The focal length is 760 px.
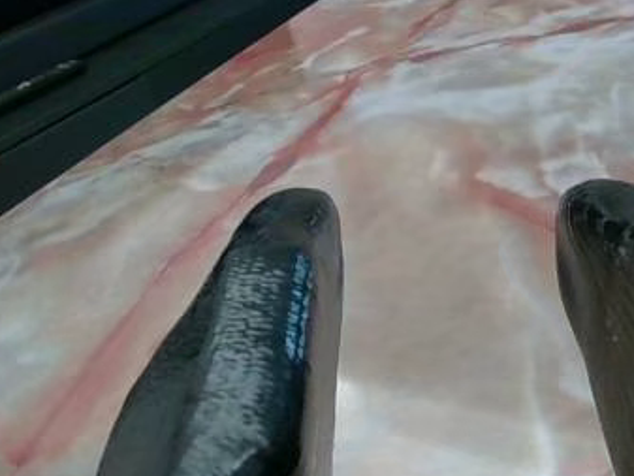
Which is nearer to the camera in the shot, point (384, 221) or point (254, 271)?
point (254, 271)

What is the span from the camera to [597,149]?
0.30 m

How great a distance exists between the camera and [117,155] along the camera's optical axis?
457 millimetres

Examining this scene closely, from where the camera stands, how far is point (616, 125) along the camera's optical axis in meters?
0.32

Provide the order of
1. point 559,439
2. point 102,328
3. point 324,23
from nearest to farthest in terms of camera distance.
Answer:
point 559,439 < point 102,328 < point 324,23

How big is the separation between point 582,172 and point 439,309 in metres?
0.10

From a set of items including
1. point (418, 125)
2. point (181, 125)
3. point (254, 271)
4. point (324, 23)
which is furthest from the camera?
point (324, 23)

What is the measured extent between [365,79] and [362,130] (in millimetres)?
73

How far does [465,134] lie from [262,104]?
15.4cm

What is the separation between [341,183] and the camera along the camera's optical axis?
0.34 meters

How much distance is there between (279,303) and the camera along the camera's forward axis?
0.07 m

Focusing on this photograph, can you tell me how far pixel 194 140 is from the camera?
44.2cm

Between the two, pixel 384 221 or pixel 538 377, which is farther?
pixel 384 221

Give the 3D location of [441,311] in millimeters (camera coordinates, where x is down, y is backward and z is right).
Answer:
(23, -240, 39)

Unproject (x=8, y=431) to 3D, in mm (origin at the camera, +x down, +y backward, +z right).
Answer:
(63, -254, -100)

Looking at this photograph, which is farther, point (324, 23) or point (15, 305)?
point (324, 23)

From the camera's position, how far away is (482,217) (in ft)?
0.93

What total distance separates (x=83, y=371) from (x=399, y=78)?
0.25m

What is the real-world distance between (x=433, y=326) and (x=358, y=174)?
0.12 metres

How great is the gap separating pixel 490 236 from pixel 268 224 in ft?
0.67

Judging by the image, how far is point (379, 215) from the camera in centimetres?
30.5

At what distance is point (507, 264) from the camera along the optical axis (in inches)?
9.94

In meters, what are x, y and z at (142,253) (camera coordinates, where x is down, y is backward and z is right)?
(0.007, -0.338, -0.075)
